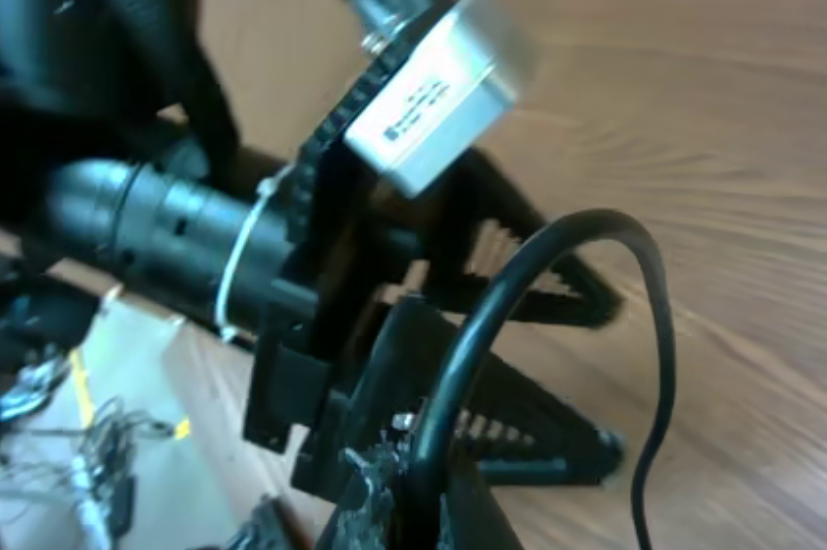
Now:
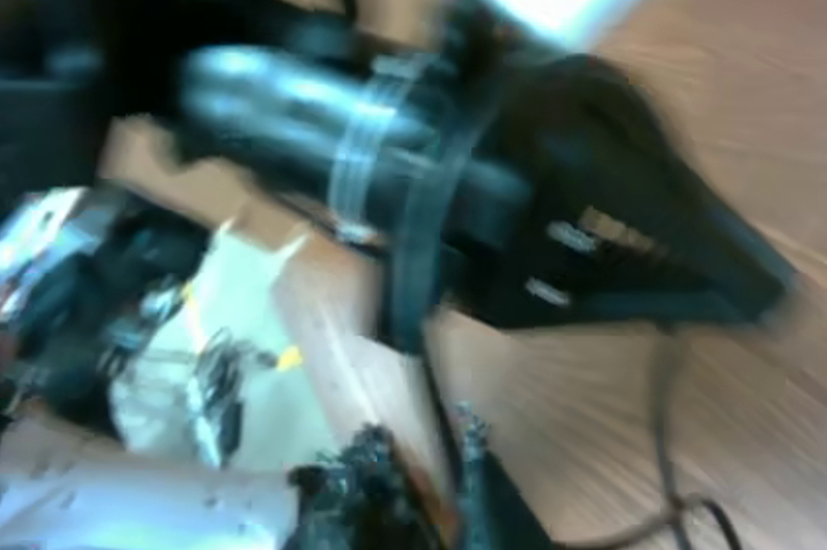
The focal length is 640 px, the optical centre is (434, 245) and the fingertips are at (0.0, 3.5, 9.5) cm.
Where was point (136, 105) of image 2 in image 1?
[2, 215]
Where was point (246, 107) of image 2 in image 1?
[120, 222]
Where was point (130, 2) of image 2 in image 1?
out of view
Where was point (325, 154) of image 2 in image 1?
[206, 268]
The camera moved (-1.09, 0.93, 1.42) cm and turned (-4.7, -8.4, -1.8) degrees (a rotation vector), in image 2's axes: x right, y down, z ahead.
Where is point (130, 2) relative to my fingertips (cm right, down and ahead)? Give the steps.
Same point in image 1: out of view, so can't triangulate
Estimated depth ≈ 18.3 cm
Right of the camera = (x - centre x) · depth / focal length = (130 - 434) · 18.3 / 640 = -8.7 cm
Down from the camera = (y - centre y) · depth / focal length = (2 - 245) · 18.3 / 640 = -6.9 cm
From the fingertips = (right, down, depth) - fingertips = (-8.7, -6.9, 18.3) - (0.0, 3.5, 9.5) = (-8.7, -10.4, 8.8) cm
If I closed now, would that point be between the fingertips? no
